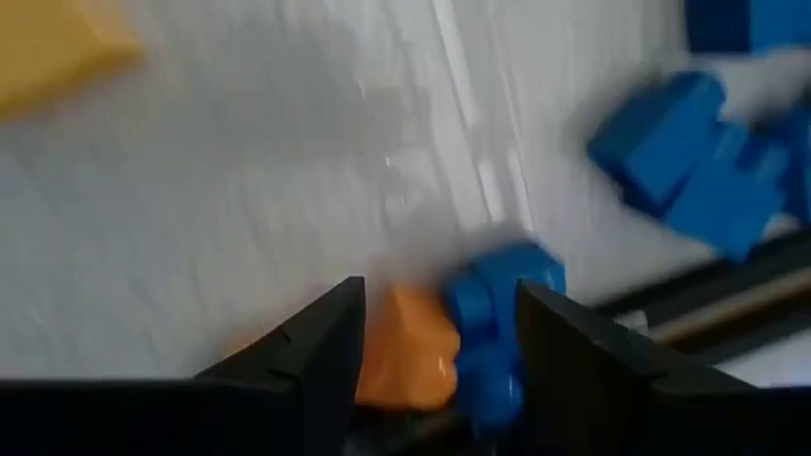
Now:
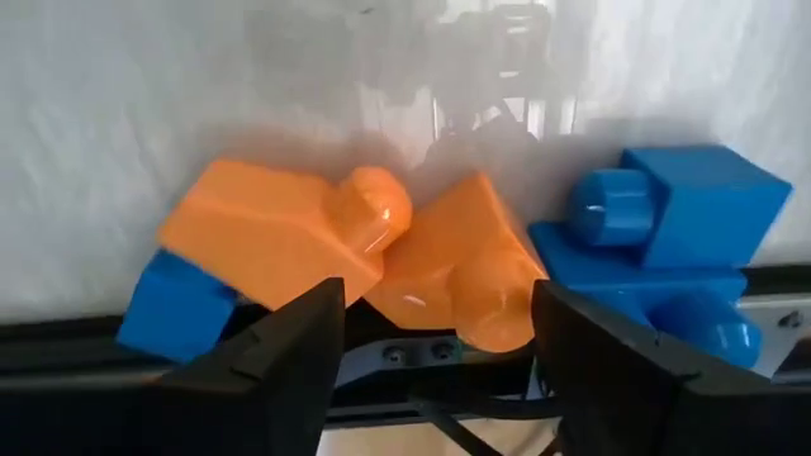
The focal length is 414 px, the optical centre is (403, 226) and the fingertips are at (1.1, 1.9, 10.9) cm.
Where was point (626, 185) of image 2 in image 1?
[471, 287]
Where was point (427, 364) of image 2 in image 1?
[387, 449]
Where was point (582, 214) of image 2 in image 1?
[452, 312]
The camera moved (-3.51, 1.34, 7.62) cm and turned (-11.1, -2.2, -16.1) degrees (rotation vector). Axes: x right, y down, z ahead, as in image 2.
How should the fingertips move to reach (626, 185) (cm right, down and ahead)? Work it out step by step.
Same point in image 1: (471, 287)
Lens distortion: small
Corrected for the turn = (471, 287) rotated by (11.1, 2.2, 16.1) degrees = (478, 226)
Shift in x = 478 - 626 = -148 px
Pixels from centre = 478 - 403 = 75 px
Depth = (focal length * move right - pixels from centre * move ahead) / shift = (414 * (-3.51) - 75 * 7.62) / (-148) = (-1453.14 - 571.5) / (-148) = -2024.64 / (-148) = 13.7 cm
Right of the camera = (x - centre x) * depth / focal length = (626 - 403) * 13.7 / 414 = 7.4 cm
Down from the camera = (y - centre y) * depth / focal length = (185 - 226) * 13.7 / 414 = -1.4 cm
From the fingertips = (right, down, depth) - fingertips = (7.4, -1.4, 13.7) - (1.1, 1.9, 10.9) = (6.3, -3.3, 2.8) cm
Between the fingers? no
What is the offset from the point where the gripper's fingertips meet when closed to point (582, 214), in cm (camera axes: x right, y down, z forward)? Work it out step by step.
Same point in image 1: (452, 312)
Lens distortion: small
Corrected for the turn = (452, 312) rotated by (11.1, 2.2, 16.1) degrees = (452, 244)
Shift in x = 452 - 582 = -130 px
Pixels from centre = 452 - 403 = 49 px
Depth = (focal length * move right - pixels from centre * move ahead) / shift = (414 * (-3.51) - 49 * 7.62) / (-130) = (-1453.14 - 373.38) / (-130) = -1826.52 / (-130) = 14.1 cm
Right of the camera = (x - centre x) * depth / focal length = (582 - 403) * 14.1 / 414 = 6.1 cm
Down from the camera = (y - centre y) * depth / focal length = (214 - 226) * 14.1 / 414 = -0.4 cm
From the fingertips = (right, down, depth) - fingertips = (6.1, -0.4, 14.1) - (1.1, 1.9, 10.9) = (5.0, -2.3, 3.2) cm
Between the fingers? no
